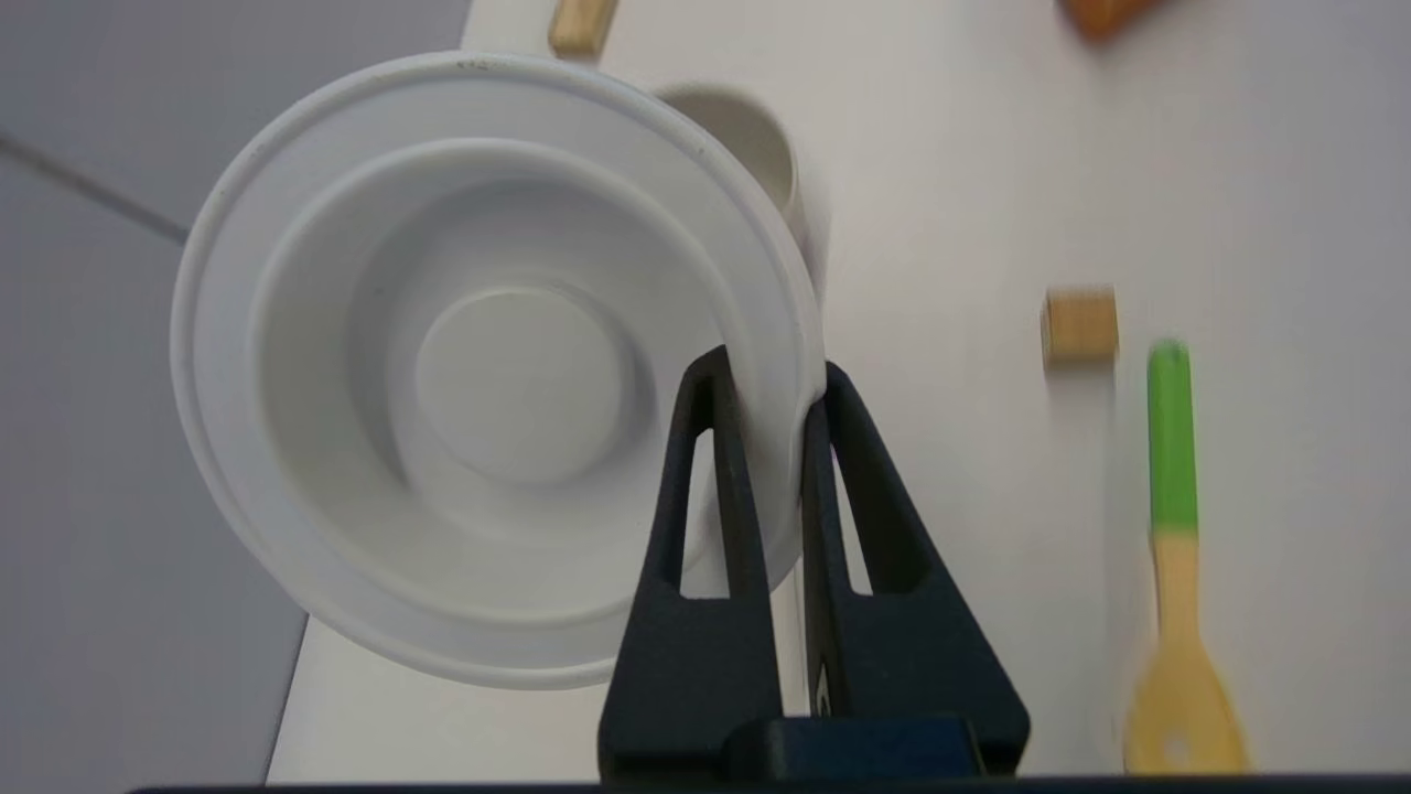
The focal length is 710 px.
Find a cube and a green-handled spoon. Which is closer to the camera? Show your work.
Cube: at (1079, 324), depth ≈ 30.9 cm
Green-handled spoon: at (1173, 551), depth ≈ 27.6 cm
Depths: 27.6 < 30.9
Answer: green-handled spoon
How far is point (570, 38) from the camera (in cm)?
43.7
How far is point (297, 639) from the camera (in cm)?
41.0
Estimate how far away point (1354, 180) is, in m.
0.31
